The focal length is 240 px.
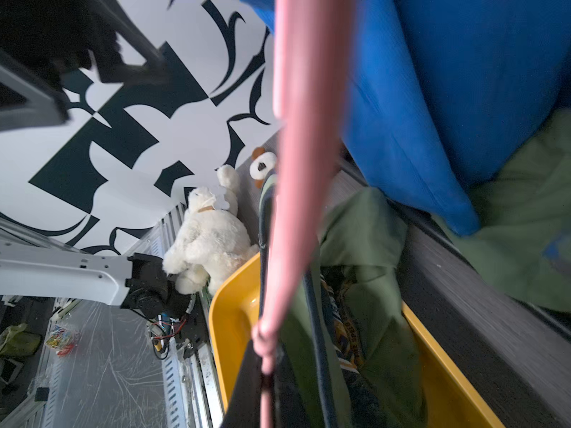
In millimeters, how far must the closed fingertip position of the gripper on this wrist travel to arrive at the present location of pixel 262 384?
18

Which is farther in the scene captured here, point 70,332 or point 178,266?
point 70,332

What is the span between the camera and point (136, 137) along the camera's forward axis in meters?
0.567

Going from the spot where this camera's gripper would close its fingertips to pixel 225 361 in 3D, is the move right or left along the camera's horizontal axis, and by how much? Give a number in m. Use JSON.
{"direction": "left", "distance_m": 0.083}

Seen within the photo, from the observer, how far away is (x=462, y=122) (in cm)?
23.4

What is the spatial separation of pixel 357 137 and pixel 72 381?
2.630 ft

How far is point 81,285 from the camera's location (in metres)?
0.346

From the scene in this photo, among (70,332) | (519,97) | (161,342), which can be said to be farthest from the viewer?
(70,332)

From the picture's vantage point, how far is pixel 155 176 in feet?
2.095

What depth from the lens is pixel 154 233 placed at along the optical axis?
697 mm

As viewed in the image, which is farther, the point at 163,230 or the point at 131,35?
the point at 163,230

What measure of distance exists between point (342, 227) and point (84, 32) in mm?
299

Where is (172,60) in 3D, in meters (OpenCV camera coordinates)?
(-0.249, -0.313, 0.516)

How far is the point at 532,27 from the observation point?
0.626 ft

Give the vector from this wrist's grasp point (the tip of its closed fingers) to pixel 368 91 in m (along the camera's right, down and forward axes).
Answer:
(0.067, -0.140, 0.095)

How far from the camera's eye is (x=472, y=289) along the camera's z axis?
0.978 ft

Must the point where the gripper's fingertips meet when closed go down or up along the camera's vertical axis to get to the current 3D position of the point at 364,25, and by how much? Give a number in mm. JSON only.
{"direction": "up", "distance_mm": 159}

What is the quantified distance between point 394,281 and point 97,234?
755 mm

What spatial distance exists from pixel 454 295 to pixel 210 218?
0.394 meters

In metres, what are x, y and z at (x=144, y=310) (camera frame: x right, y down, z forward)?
(-0.247, 0.157, 0.405)

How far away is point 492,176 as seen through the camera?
0.318m

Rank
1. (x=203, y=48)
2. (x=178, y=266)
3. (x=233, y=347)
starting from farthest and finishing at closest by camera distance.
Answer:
(x=203, y=48) → (x=178, y=266) → (x=233, y=347)

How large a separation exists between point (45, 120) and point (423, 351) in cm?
35.9

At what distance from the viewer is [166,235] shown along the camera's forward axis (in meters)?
0.662

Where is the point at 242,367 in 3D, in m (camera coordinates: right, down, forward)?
(-0.014, 0.047, 0.078)

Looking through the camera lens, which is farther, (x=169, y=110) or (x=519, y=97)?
(x=169, y=110)

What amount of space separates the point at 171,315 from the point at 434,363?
42.6 centimetres
